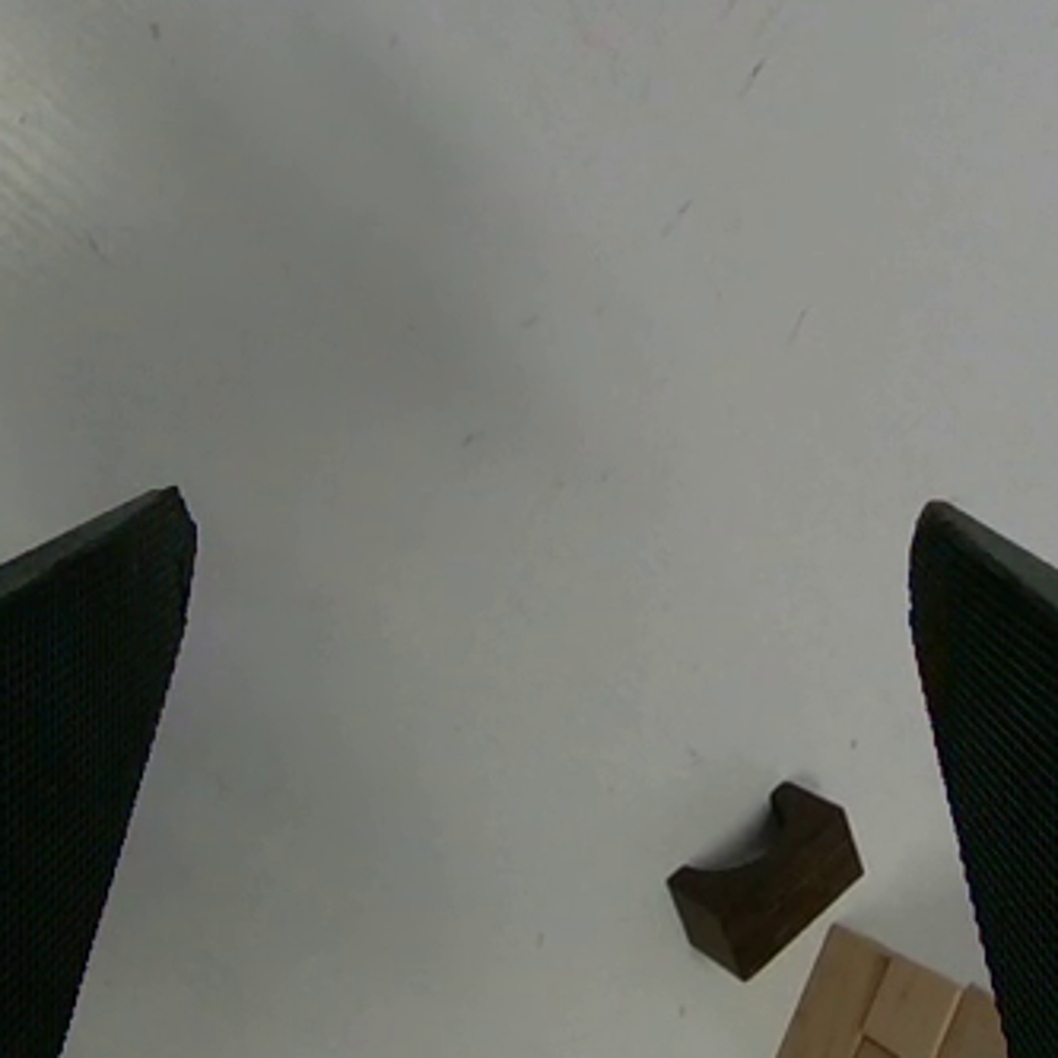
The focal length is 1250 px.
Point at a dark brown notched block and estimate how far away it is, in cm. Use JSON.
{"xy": [767, 875], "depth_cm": 41.1}
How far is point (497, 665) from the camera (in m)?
0.380
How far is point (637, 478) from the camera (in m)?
0.405
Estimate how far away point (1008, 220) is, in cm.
50.2
